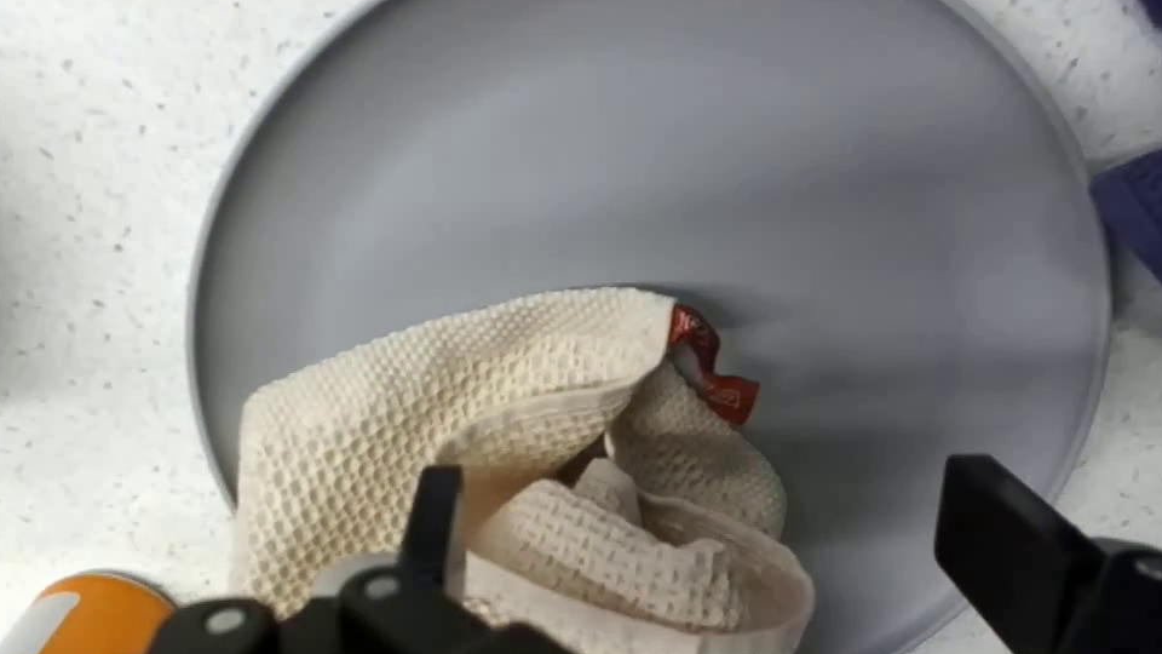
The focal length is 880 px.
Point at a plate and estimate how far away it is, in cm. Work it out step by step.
Location: (763, 143)
Edges: (248, 134), (1093, 405)
Apparent size = √((1093 − 248)² + (405 − 134)²) = 887 px
Physical size ≈ 25.1 cm
Distance from the camera = focal length × physical size ÷ apparent size = 880 × 25.1 ÷ 887 = 24.9 cm
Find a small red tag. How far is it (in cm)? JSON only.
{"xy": [730, 391], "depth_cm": 26.2}
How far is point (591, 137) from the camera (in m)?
0.240
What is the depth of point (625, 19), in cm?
22.4
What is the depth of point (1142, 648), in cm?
9.1
